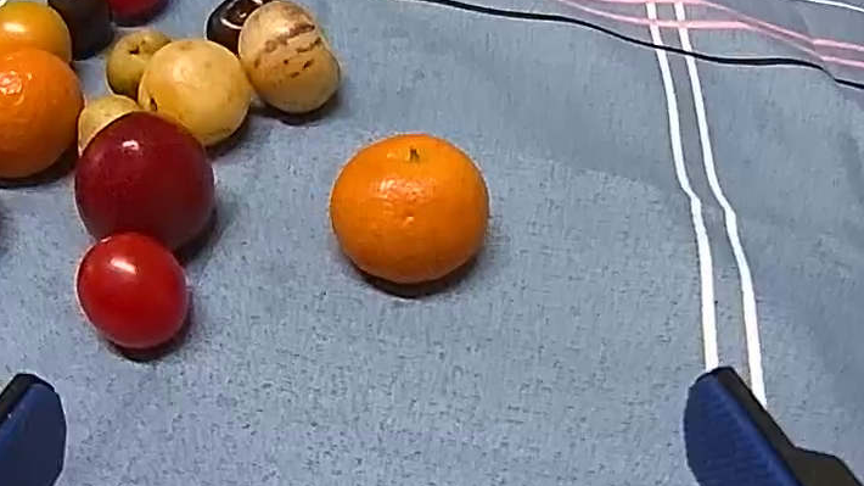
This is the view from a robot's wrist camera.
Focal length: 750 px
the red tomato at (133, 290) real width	3.1 centimeters.
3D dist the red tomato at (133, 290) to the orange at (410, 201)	7.5 centimeters.
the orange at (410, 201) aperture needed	4.3 centimeters.
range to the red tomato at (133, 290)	17.9 centimeters.
